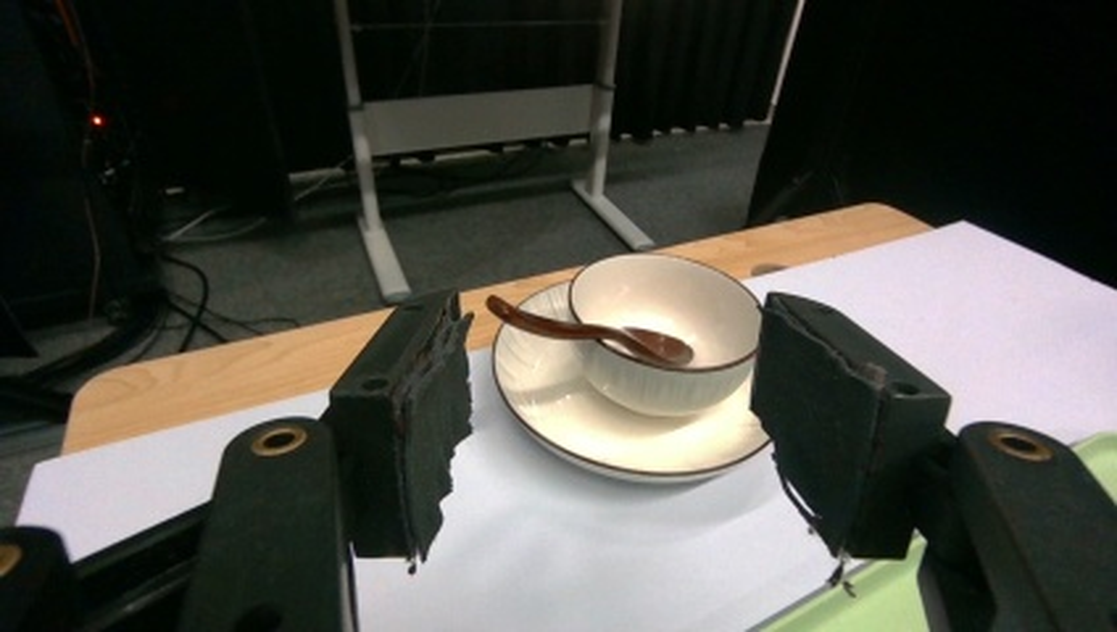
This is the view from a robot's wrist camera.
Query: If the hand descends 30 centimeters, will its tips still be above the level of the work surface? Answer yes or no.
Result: no
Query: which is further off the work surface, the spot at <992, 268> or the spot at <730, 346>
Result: spot at <730, 346>
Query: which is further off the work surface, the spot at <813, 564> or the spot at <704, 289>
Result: spot at <704, 289>
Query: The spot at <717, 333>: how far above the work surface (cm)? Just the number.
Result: 4.9
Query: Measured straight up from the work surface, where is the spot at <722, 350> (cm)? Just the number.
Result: 4.5
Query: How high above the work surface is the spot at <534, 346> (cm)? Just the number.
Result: 1.8
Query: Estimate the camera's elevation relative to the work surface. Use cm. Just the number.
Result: 25.9
